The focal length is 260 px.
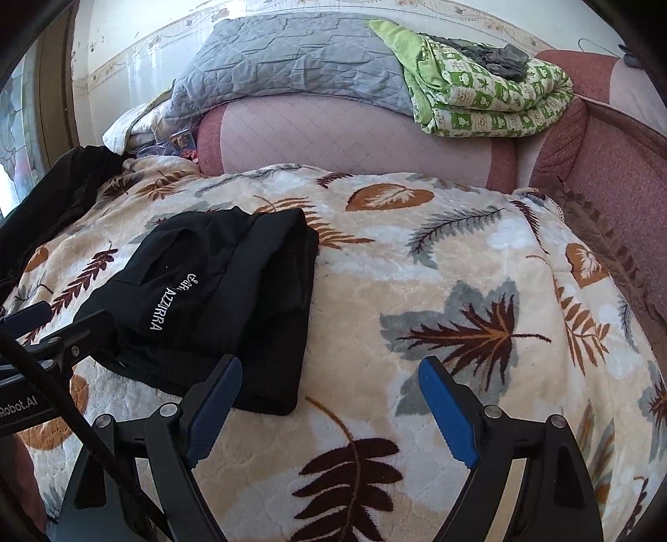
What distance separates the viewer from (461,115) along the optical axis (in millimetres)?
347

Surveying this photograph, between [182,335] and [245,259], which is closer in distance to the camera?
[182,335]

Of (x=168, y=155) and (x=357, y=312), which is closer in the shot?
(x=357, y=312)

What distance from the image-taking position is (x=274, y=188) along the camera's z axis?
38.9 centimetres

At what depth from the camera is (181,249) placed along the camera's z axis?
0.618 ft

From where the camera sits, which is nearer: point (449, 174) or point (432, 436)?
point (432, 436)

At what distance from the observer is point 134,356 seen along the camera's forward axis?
143mm

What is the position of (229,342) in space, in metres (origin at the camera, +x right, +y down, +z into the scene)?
(-0.060, 0.033, 0.144)

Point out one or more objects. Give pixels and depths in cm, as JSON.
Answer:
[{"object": "pants", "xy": [217, 307], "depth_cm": 15.7}]

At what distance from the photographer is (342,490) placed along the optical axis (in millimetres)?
108

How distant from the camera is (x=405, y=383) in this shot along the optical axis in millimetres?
160

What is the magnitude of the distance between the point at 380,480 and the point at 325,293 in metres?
0.150

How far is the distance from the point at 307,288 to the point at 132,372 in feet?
0.522

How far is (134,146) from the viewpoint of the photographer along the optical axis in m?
0.494

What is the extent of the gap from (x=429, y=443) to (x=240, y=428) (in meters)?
0.116

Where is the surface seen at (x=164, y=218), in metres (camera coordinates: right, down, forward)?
(-0.263, -0.110, 0.336)

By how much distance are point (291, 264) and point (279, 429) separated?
12.3 centimetres

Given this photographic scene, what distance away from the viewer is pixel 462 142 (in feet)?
1.394
